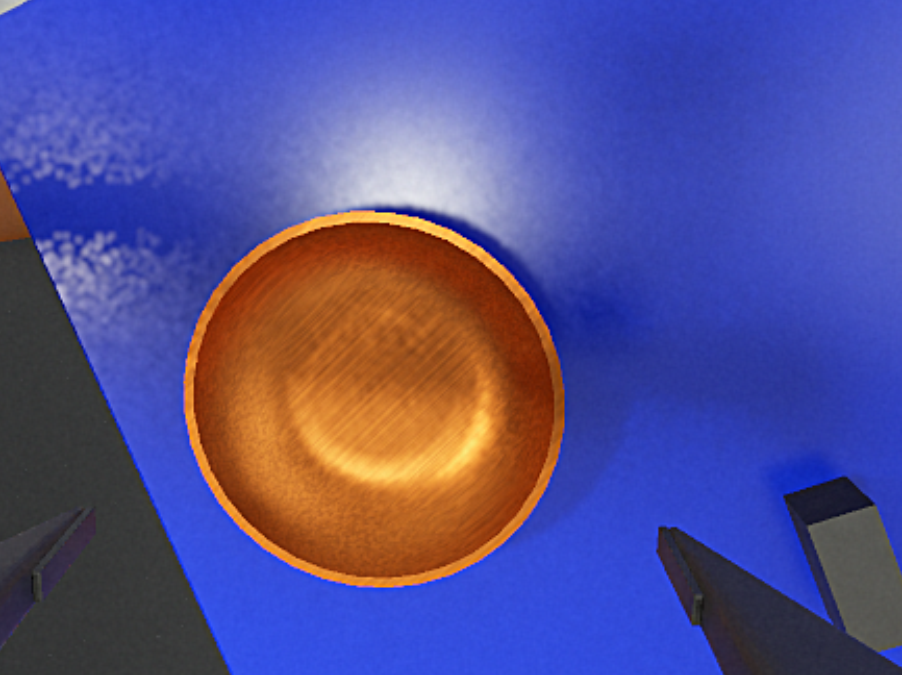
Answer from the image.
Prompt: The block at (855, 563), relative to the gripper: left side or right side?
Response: Right, that's it.

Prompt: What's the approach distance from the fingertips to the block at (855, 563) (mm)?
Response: Approx. 72mm.

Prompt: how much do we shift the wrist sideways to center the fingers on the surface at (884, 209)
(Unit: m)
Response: Approximately 0.145m to the right.

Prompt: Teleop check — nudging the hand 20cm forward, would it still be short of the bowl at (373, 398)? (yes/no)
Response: No

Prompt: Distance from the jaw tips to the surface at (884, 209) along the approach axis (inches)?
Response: Looks like 3.9in.

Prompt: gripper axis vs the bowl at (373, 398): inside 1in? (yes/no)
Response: Yes

